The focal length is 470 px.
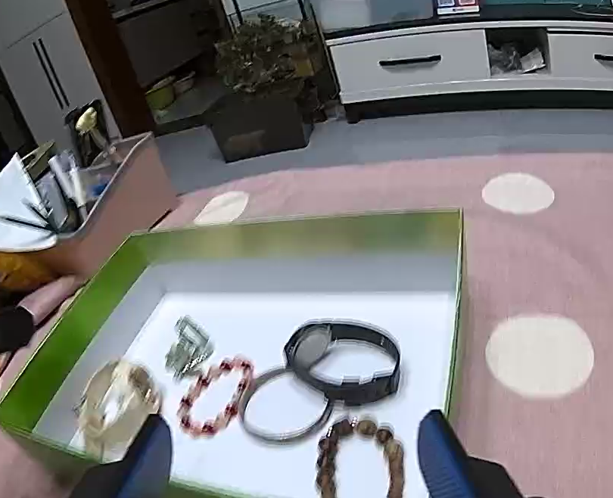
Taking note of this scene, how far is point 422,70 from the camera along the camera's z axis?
1.662 metres

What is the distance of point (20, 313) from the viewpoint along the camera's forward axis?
0.176 m

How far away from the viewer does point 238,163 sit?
6.147 ft

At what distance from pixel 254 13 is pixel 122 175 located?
1787 millimetres

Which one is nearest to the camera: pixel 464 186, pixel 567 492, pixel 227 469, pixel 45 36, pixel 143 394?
pixel 567 492

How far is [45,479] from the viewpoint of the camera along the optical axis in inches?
10.93

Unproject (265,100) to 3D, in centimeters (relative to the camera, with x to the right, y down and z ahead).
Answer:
(-15.5, -57.5, 173.1)

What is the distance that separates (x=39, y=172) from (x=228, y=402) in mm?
471

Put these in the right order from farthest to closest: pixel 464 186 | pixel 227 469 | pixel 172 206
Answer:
pixel 172 206
pixel 464 186
pixel 227 469

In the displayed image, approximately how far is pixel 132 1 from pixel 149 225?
382.5 cm

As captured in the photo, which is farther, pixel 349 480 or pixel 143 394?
pixel 143 394

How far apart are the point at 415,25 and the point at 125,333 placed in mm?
1593

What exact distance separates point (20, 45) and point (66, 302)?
9.257 feet

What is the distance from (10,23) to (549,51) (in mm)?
2963

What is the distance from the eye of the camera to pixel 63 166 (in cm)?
49.7

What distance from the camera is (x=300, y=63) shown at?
1904 mm

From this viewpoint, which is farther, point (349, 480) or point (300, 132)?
point (300, 132)

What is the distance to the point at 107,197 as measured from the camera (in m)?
0.493

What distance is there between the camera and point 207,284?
399 mm

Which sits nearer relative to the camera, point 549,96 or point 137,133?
point 549,96

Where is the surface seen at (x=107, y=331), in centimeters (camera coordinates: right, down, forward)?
(-16.3, 6.5, 35.4)

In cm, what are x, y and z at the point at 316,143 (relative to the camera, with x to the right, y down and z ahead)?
(4.1, -42.2, 182.8)

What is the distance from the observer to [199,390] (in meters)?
0.315
